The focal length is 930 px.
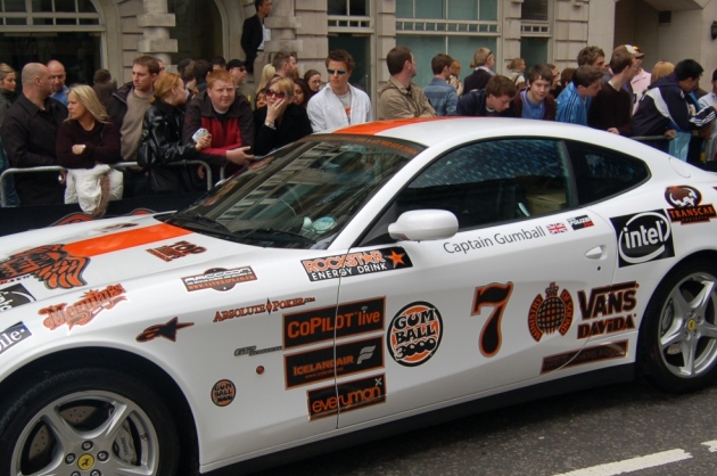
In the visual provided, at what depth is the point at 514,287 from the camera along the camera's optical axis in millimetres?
4340

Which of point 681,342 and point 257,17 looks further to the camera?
point 257,17

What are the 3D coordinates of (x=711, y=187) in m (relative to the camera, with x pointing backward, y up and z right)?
(-5.26, 0.28, 1.97)

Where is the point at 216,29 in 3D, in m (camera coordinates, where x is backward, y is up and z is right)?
(-16.43, 3.64, -2.47)

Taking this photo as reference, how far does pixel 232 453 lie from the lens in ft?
12.0

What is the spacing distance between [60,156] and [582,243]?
14.5 ft

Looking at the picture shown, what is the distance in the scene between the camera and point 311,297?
377 centimetres

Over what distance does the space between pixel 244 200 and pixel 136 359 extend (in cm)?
131

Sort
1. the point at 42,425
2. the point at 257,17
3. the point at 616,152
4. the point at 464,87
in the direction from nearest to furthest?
1. the point at 42,425
2. the point at 616,152
3. the point at 464,87
4. the point at 257,17

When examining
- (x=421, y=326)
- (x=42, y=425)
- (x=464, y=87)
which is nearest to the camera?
(x=42, y=425)

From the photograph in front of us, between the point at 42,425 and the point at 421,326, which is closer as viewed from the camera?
the point at 42,425

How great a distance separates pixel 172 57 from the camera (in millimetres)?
15465

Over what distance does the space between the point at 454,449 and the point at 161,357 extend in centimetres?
164

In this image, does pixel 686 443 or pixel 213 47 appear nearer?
pixel 686 443

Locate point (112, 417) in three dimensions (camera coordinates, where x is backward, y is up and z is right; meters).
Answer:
(-3.43, -0.67, -0.92)

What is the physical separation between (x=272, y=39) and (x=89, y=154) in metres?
9.09

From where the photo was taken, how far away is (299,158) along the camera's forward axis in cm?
477

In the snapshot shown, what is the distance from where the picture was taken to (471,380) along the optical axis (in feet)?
14.0

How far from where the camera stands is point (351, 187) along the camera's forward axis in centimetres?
428

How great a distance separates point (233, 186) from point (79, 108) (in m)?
2.86

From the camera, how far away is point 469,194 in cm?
442

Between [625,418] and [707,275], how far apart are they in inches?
36.5

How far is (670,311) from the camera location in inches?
198
